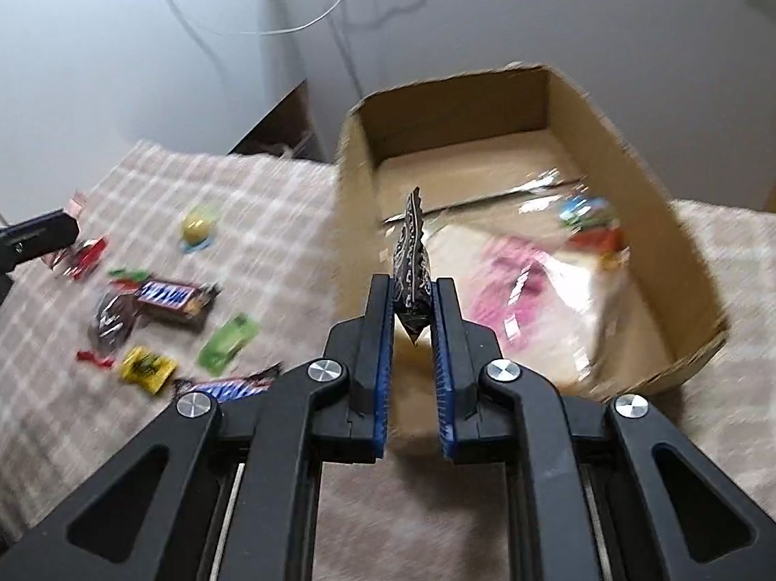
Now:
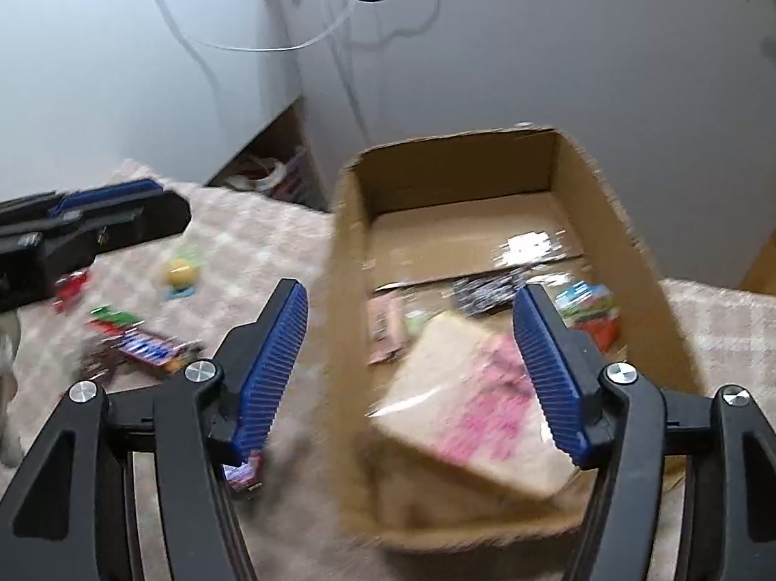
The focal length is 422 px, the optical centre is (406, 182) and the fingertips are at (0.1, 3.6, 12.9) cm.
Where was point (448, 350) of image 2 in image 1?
[454, 257]
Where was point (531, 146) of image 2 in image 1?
[523, 84]
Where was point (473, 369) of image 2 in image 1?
[478, 269]
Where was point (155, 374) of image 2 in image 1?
[174, 321]
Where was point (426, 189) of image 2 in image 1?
[428, 131]
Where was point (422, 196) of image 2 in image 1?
[424, 138]
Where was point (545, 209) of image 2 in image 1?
[542, 142]
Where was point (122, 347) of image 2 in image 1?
[138, 298]
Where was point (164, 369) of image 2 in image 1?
[182, 312]
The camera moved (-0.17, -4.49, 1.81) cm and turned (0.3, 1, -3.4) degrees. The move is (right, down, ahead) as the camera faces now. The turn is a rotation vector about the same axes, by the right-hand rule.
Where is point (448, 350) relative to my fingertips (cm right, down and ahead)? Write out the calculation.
In image 1: (454, 257)
Lens distortion: too large to triangulate
Depth ≈ 20.4 cm
Right of the camera ≈ 2.2 cm
Down from the camera ≈ 8.7 cm
From the fingertips = (right, down, depth) - fingertips = (2.2, 8.7, 20.4) - (0.1, 3.6, 12.9) = (2.1, 5.1, 7.5) cm
Between the fingers? no
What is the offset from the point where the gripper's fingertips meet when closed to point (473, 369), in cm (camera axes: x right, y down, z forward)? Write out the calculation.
In image 1: (478, 269)
Lens distortion: too large to triangulate
Depth ≈ 19.3 cm
Right of the camera ≈ 3.3 cm
Down from the camera ≈ 9.3 cm
From the fingertips = (right, down, depth) - fingertips = (3.3, 9.3, 19.3) - (0.1, 3.6, 12.9) = (3.2, 5.7, 6.4) cm
Between the fingers? no
